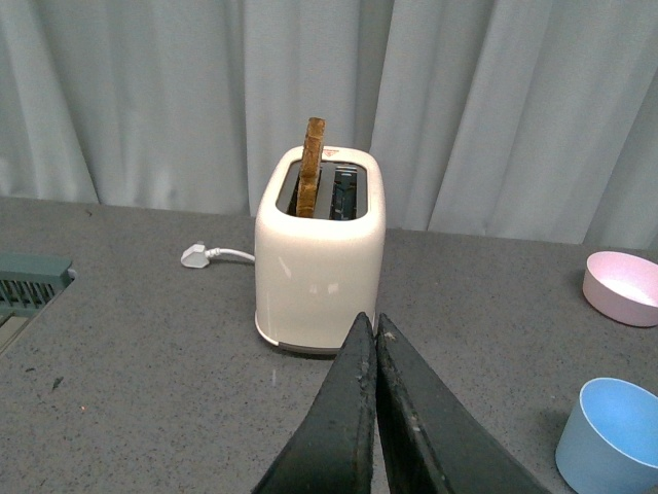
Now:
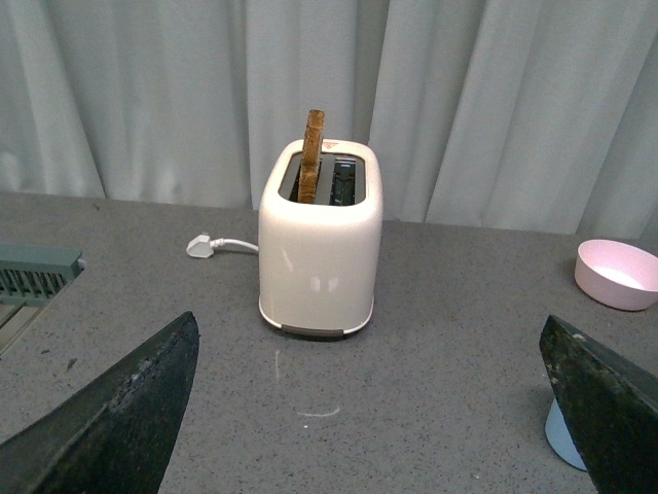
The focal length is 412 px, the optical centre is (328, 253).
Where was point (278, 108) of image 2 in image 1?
[276, 112]
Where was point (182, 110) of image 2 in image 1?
[177, 114]
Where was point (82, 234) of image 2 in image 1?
[73, 241]
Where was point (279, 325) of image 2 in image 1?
[276, 343]
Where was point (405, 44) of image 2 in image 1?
[409, 48]
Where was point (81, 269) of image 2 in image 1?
[71, 279]
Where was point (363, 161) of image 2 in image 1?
[365, 170]
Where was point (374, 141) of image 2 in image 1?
[376, 147]
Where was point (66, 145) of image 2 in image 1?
[57, 149]
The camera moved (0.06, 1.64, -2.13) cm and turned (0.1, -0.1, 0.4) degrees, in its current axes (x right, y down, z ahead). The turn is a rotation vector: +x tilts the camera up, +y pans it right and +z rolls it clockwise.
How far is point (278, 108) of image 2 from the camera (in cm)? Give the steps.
Same point in image 1: (276, 112)
Lens distortion: small
Without the rotation = (276, 112) rotated by (-0.1, 0.1, -0.4) degrees = (276, 113)
Parallax in y = 113 - 108 = 5 px, too small to triangulate
Estimated depth: about 63.6 cm
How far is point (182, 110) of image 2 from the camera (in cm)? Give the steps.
Same point in image 1: (177, 114)
Lens distortion: small
Without the rotation = (177, 114) rotated by (-0.1, 0.1, -0.4) degrees = (177, 116)
Parallax in y = 116 - 110 = 6 px, too small to triangulate
Estimated depth: about 64.3 cm
